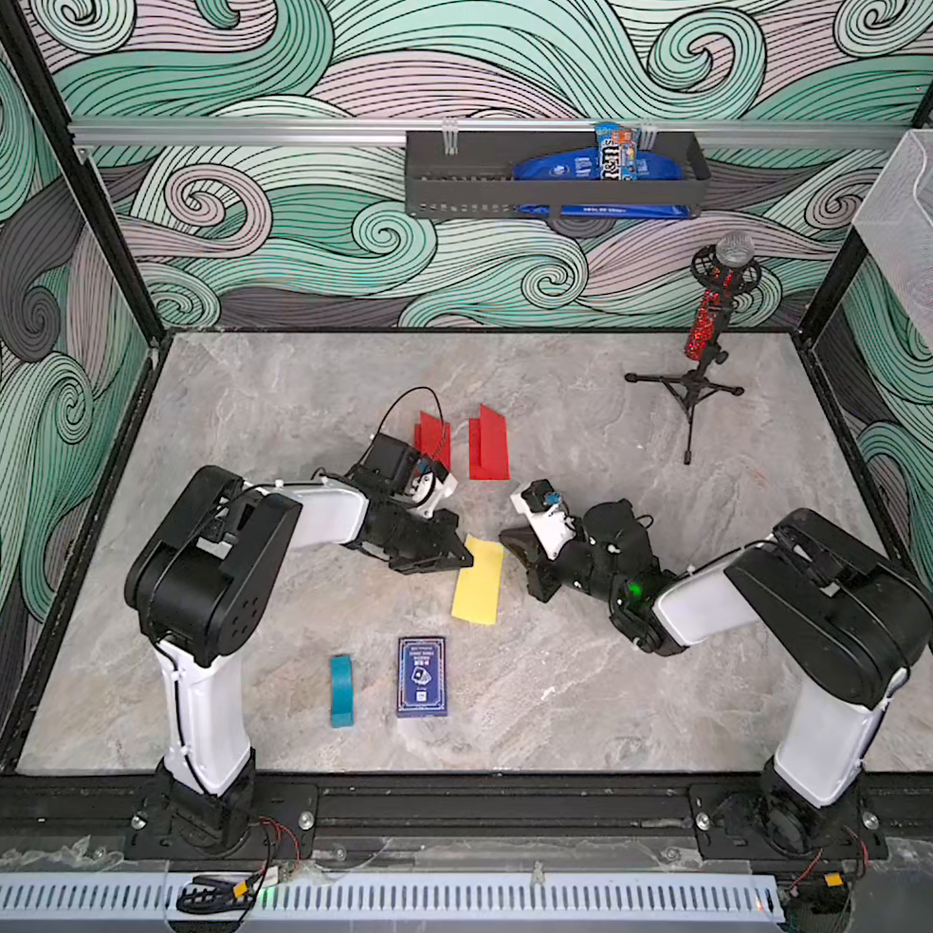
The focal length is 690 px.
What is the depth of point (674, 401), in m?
1.123
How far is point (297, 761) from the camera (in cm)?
79.0
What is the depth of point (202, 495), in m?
0.552
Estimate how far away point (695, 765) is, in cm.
79.2
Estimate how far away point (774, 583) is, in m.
0.521
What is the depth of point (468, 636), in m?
0.883
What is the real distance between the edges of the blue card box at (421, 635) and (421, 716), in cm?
9.1
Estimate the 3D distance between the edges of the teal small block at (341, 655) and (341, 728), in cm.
8.2
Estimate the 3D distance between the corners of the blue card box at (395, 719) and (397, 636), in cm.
9.3
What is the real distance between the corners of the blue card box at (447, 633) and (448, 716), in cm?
9.3
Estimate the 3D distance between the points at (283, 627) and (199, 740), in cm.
30.5
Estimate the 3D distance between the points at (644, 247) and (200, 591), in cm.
90.8
